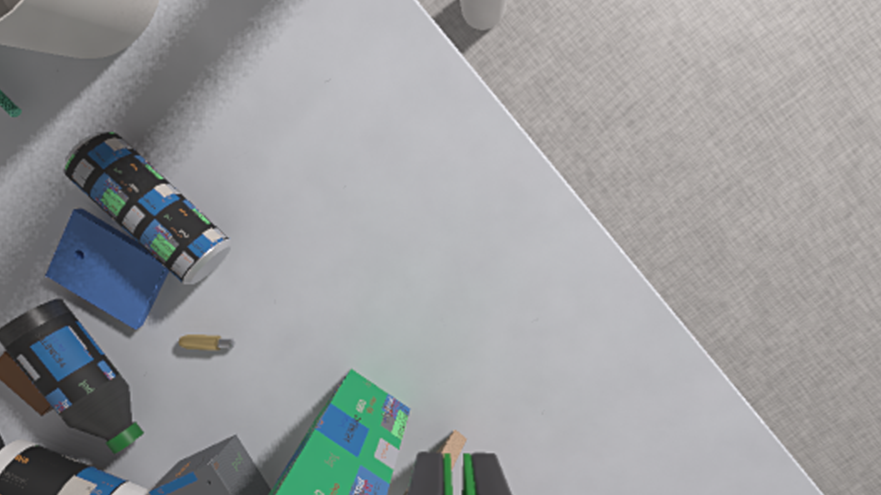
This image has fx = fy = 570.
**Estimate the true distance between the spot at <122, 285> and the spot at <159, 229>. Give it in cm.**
~9.5 centimetres

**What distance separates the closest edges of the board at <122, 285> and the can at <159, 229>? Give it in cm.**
~1.4 centimetres

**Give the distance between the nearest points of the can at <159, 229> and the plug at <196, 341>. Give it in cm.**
~5.5 centimetres

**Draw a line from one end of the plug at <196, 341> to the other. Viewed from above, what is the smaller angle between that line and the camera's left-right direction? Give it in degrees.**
~1°

